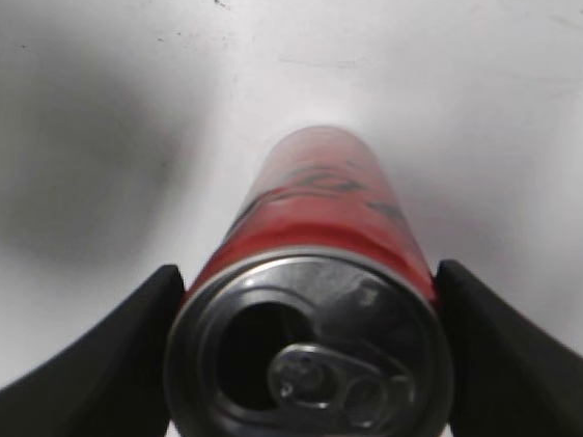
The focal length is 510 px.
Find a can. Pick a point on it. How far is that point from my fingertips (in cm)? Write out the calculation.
Where the fingertips would meet: at (310, 306), depth ≈ 12.1 cm
Can: at (307, 353), depth ≈ 9.0 cm
Ahead = object depth - fingertip depth = 9.0 - 12.1 = -3.1 cm
Right of the fingertips ≈ 0.0 cm
Down from the fingertips ≈ 0.2 cm
Distance = √(ahead² + right² + down²) = √((-3.1)² + 0.0² + 0.2²) = 3.1 cm
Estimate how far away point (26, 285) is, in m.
0.25
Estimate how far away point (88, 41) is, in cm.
21.6
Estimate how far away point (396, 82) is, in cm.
21.7
